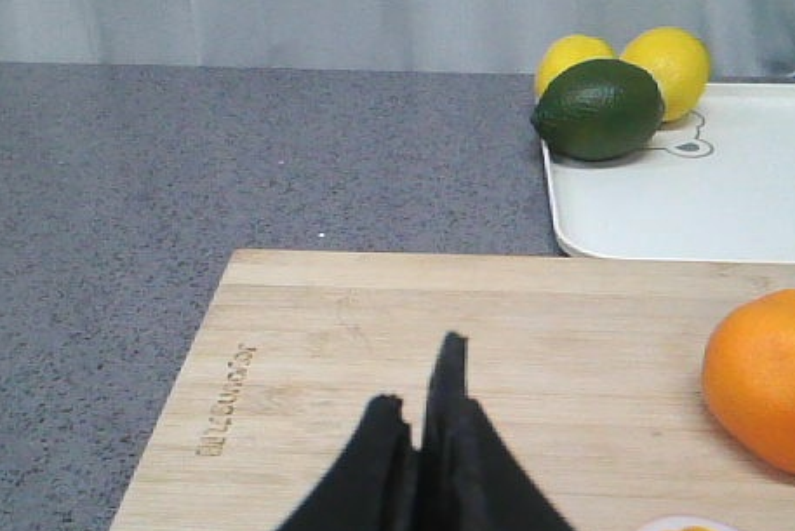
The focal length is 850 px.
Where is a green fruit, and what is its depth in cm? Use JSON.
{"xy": [599, 110], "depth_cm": 55.2}
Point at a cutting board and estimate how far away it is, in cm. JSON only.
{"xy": [583, 345], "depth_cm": 39.7}
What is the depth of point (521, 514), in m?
0.09
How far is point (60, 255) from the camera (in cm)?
49.4
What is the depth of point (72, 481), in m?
0.35
